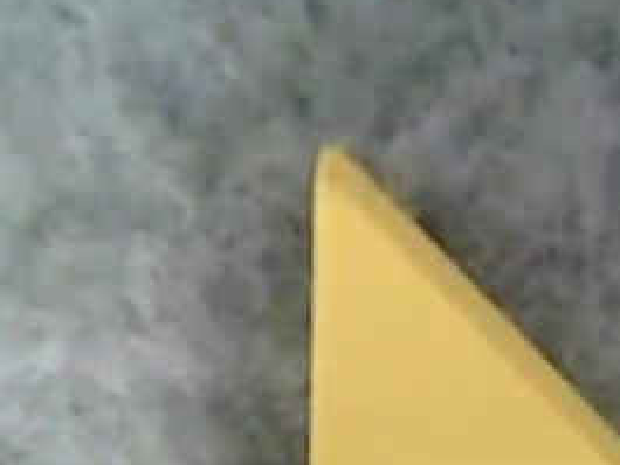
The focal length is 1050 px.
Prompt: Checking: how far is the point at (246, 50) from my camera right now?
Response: about 9.3 centimeters

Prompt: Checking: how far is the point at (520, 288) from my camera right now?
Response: about 10.0 centimeters

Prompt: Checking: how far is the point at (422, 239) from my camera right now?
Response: about 9.7 centimeters

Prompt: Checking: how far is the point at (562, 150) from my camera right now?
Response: about 9.3 centimeters

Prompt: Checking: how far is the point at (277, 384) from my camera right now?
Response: about 10.8 centimeters

